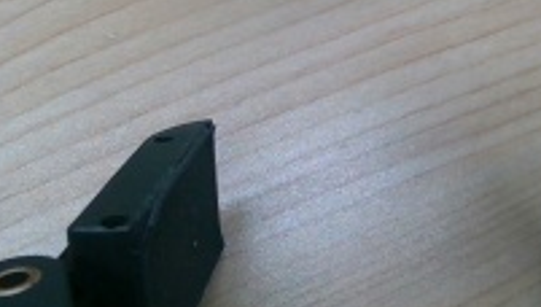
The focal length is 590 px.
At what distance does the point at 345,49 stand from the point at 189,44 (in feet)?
0.116

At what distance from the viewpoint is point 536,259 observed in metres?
0.104

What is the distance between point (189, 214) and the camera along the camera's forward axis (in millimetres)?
81

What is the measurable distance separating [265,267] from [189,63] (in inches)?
1.97

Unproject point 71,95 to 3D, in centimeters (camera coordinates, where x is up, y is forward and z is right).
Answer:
(1.3, 13.0, -4.2)

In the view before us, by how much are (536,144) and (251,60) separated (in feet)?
0.208

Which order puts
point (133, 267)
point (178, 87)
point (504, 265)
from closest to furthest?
point (133, 267) < point (504, 265) < point (178, 87)

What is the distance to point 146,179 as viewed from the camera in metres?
0.076

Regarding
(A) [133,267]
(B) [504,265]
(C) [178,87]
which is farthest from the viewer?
(C) [178,87]

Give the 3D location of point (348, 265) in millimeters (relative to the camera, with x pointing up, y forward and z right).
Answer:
(-20, 107, 15)

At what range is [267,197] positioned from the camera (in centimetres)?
11.5

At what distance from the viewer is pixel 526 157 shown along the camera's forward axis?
113 millimetres

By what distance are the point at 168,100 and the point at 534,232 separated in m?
0.079

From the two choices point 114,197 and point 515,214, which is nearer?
point 114,197

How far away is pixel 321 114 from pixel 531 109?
0.044 meters

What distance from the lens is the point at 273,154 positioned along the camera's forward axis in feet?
0.391

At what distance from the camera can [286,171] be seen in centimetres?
11.7

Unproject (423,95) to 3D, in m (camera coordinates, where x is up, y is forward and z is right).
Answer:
(0.012, 0.122, 0.033)

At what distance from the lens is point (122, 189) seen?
0.240 feet

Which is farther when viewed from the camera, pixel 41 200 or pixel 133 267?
pixel 41 200

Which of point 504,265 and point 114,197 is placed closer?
point 114,197

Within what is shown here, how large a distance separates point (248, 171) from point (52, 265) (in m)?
0.058

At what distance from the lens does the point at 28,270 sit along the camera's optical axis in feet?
0.211
